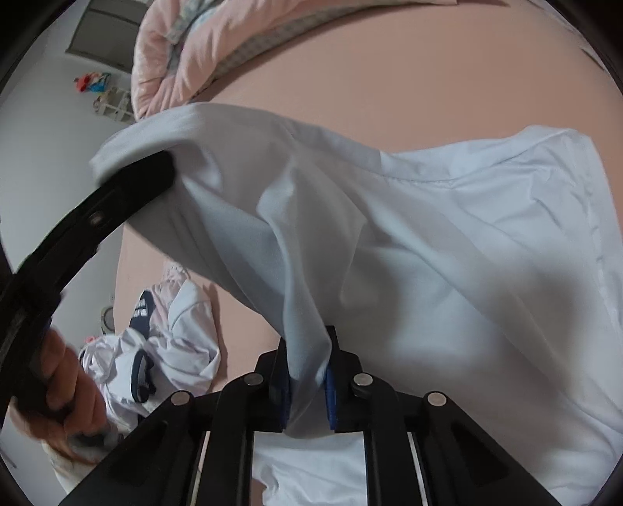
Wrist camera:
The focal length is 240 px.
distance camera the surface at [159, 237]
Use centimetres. About 9.0 centimetres
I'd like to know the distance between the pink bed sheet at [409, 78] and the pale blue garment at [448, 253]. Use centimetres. About 20.8 centimetres
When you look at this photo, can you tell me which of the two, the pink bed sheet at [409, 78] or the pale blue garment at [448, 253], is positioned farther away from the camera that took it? The pink bed sheet
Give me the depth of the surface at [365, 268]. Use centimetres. About 14.3 centimetres
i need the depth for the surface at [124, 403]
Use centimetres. About 21.9 centimetres
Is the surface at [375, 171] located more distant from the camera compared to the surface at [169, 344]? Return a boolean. False
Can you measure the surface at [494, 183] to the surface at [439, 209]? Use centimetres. About 4.9 centimetres
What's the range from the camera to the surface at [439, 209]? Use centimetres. About 13.8 centimetres
